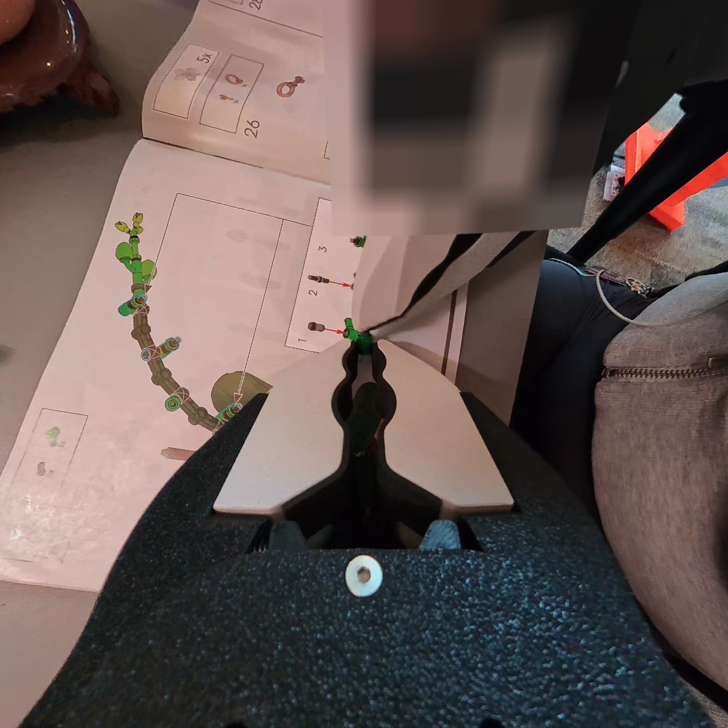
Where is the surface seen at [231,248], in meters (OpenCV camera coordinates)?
(-0.065, -0.057, 0.151)

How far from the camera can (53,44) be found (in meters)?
0.133

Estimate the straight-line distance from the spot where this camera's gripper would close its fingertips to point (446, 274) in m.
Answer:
0.048

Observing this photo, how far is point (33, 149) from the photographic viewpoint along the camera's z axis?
147 millimetres

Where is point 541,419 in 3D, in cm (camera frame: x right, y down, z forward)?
(15.1, 4.7, 26.0)

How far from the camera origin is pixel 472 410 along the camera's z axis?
8.8cm

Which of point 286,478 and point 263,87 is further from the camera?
point 263,87

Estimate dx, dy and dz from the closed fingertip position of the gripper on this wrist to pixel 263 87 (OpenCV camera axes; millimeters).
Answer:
(-56, -145, 26)

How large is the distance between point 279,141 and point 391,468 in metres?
0.179

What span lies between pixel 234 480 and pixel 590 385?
26.0 centimetres

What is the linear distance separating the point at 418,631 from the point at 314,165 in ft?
0.632

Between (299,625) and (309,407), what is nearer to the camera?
(299,625)

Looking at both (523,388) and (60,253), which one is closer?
(60,253)

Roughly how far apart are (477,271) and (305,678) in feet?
0.440

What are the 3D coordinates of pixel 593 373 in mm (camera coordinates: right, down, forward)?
(178, 7, 236)

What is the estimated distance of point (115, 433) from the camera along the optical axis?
0.421 ft

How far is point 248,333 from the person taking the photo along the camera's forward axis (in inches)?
5.67

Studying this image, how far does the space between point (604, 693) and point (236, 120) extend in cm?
23.4

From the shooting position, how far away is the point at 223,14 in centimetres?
17.6

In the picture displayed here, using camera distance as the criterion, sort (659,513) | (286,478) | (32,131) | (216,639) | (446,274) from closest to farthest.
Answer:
(216,639) < (286,478) < (446,274) < (32,131) < (659,513)

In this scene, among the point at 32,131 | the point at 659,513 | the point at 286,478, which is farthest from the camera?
the point at 659,513

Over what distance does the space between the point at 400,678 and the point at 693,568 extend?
0.702ft

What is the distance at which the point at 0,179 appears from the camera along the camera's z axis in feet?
0.467

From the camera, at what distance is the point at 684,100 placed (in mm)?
268

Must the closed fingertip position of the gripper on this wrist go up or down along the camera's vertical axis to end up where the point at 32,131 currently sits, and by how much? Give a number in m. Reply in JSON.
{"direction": "up", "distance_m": 0.105}

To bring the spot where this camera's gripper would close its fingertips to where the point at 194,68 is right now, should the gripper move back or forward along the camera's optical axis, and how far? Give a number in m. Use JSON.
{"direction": "forward", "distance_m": 0.021}

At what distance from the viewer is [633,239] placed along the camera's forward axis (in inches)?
42.35
